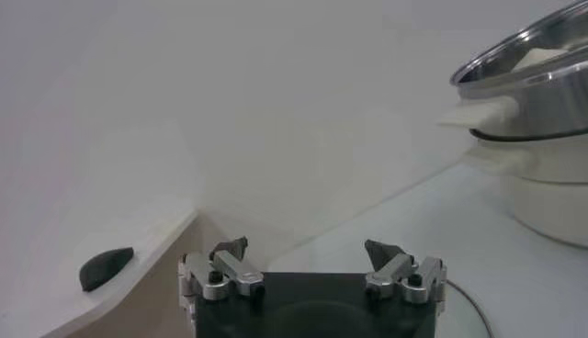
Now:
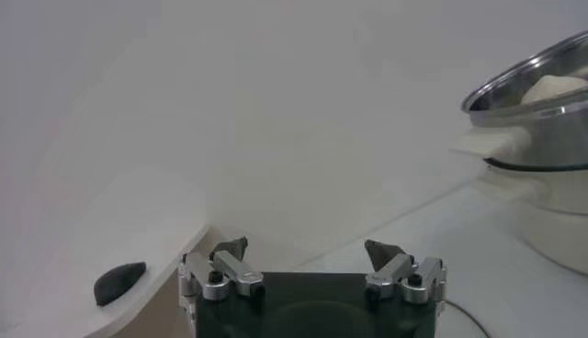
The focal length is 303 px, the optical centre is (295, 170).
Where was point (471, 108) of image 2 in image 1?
[460, 81]
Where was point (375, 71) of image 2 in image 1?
[363, 50]
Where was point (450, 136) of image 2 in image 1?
[439, 116]
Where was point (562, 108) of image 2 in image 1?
[549, 74]
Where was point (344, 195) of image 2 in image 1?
[334, 177]
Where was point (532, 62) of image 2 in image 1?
[521, 36]
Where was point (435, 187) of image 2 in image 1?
[424, 168]
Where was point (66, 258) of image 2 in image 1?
[51, 247]
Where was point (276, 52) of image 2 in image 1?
[262, 31]
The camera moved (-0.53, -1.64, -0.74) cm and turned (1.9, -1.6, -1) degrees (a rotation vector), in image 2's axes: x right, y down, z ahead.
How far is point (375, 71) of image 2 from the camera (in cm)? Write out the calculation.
Same point in image 1: (363, 50)
Lens distortion: small
Without the rotation = (363, 50) rotated by (-1.9, 1.6, 1) degrees = (373, 62)
Disparity in y = 62 - 71 = -9 px, too small to triangulate
Depth ≈ 60.8 cm
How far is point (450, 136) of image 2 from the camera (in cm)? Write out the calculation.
Same point in image 1: (439, 116)
Lens distortion: small
Without the rotation = (439, 116) rotated by (-1.9, 1.6, 1) degrees = (450, 128)
Disparity in y = 128 - 136 = -8 px, too small to triangulate
Depth ≈ 63.8 cm
